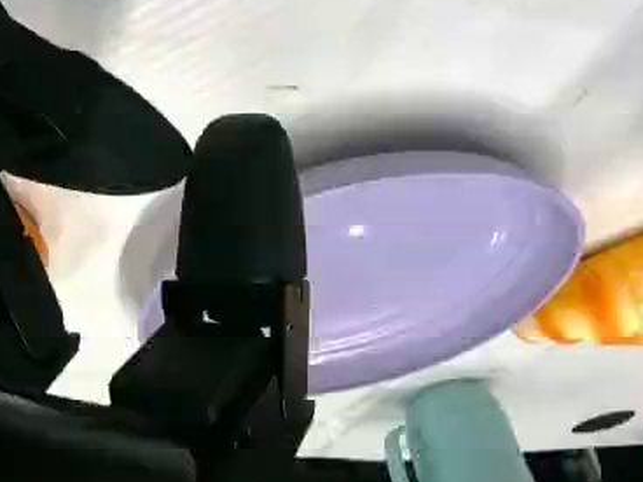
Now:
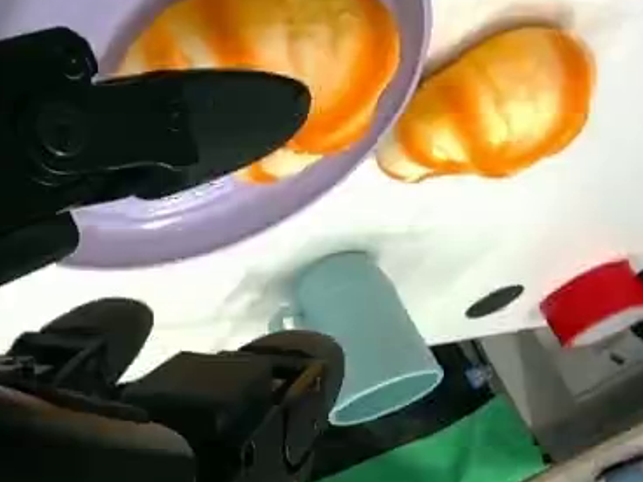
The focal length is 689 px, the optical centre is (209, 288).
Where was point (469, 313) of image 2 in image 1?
[575, 429]
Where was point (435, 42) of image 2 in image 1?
[581, 240]
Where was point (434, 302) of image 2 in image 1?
[540, 418]
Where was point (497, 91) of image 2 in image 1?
[635, 293]
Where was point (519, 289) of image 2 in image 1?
[630, 413]
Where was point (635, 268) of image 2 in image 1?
out of view
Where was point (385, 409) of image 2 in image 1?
out of view
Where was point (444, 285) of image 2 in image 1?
[555, 404]
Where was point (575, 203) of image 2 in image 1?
out of view
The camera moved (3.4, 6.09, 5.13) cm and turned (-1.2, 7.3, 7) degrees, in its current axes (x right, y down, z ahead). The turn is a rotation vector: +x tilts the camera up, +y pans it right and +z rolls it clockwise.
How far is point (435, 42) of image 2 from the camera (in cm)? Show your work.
In image 1: (581, 240)
Lens distortion: small
Corrected for the turn = (581, 240) rotated by (1.2, -7.3, -7) degrees = (466, 191)
Shift in y = 191 - 42 = 149 px
Pixels from centre = 191 - 288 = -97 px
Depth = (focal length × move down - pixels from centre × move ahead) / shift = (689 × 6.09 - (-97) × 5.13) / 149 = (4196.01 - (-497.61)) / 149 = 4693.62 / 149 = 31.5 cm
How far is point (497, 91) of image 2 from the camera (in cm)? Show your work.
In image 1: (635, 293)
Lens distortion: small
Corrected for the turn = (635, 293) rotated by (1.2, -7.3, -7) degrees = (519, 235)
Shift in y = 235 - 91 = 144 px
Pixels from centre = 235 - 288 = -53 px
Depth = (focal length × move down - pixels from centre × move ahead) / shift = (689 × 6.09 - (-53) × 5.13) / 144 = (4196.01 - (-271.89)) / 144 = 4467.9 / 144 = 31.0 cm
